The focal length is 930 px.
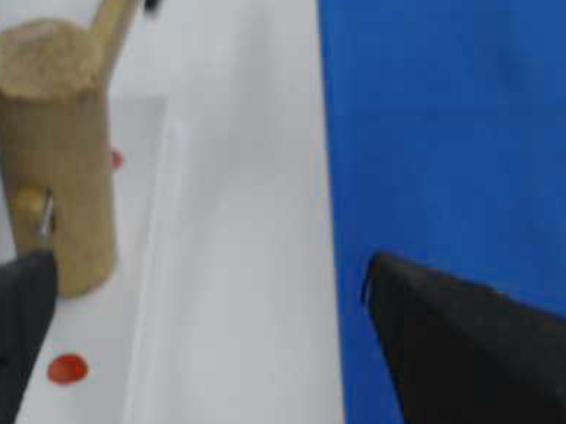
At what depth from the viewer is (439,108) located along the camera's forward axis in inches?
19.97

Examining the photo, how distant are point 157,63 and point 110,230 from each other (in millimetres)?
182

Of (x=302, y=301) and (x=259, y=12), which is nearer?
(x=302, y=301)

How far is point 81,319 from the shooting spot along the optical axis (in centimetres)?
38.2

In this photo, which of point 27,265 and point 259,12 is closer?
point 27,265

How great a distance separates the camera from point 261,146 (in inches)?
19.09

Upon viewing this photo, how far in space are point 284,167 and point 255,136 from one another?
0.028 metres

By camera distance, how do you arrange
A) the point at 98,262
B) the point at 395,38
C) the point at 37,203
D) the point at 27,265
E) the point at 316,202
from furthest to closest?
the point at 395,38, the point at 316,202, the point at 98,262, the point at 37,203, the point at 27,265

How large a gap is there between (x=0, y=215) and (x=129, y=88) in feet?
0.367

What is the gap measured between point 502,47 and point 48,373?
32.4cm

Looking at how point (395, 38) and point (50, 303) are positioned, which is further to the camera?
point (395, 38)

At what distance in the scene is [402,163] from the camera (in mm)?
479

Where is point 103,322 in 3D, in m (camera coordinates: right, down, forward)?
(-0.074, 0.046, 0.381)

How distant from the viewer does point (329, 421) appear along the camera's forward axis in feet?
1.216

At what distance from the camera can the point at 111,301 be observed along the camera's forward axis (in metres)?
0.389

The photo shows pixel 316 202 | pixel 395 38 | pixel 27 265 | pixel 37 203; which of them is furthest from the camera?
pixel 395 38

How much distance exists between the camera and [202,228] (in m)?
0.445

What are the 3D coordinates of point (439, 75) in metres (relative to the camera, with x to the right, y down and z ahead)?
(0.086, -0.075, 0.527)

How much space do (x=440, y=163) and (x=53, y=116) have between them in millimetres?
231

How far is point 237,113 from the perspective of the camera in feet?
1.652

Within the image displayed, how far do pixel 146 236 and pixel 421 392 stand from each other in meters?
0.286

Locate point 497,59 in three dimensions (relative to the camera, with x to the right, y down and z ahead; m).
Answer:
(0.120, -0.085, 0.536)

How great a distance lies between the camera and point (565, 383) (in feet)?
0.326
